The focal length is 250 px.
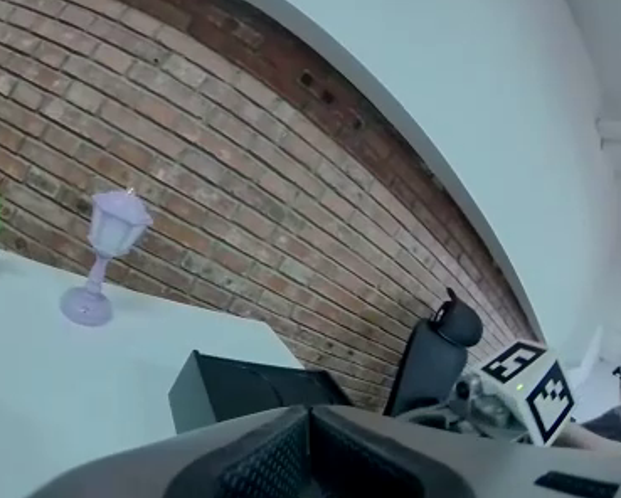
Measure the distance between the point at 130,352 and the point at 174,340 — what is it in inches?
3.35

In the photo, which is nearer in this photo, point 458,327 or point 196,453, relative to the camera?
point 196,453

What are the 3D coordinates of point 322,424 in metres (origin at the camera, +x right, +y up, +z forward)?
(0.005, -0.068, 0.084)

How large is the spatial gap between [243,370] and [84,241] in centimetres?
57.5

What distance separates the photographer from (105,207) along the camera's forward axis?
25.1 centimetres

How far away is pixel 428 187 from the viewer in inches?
33.62

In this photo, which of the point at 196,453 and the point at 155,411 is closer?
the point at 196,453

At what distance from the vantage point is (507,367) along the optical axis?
0.593 ft

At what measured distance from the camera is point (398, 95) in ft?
1.950

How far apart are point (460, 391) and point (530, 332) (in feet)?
7.075

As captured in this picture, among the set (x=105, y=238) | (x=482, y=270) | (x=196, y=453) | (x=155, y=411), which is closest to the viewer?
(x=196, y=453)

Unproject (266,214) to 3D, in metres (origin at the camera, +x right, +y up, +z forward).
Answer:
(-0.117, 0.095, 0.682)

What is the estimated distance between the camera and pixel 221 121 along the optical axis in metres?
0.588

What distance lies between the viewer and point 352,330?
2.891 ft

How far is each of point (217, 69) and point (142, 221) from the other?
48.8 cm

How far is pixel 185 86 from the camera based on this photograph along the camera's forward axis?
53.6cm

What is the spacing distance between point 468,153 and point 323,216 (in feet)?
1.648

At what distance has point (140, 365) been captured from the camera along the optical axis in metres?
0.268

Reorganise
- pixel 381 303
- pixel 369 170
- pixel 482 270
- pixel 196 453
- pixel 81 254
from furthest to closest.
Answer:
1. pixel 482 270
2. pixel 381 303
3. pixel 369 170
4. pixel 81 254
5. pixel 196 453

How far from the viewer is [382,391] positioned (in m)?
1.042

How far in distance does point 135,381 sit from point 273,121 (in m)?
0.634

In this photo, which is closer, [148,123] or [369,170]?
[148,123]

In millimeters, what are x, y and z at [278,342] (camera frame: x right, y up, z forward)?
(-78, -228, 589)
